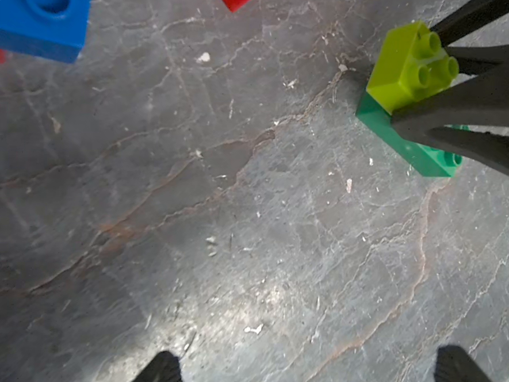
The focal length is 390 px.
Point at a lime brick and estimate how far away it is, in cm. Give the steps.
Location: (414, 69)
Opposite edges: (371, 95), (440, 42)
Span in the image = √((440 − 371)² + (95 − 42)²) = 87 px
True span ≈ 3.6 cm
Depth = focal length × true span ÷ span in the image = 390 × 3.6 ÷ 87 = 16.1 cm
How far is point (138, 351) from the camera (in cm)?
13.1
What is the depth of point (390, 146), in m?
0.210
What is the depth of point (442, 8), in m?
0.244
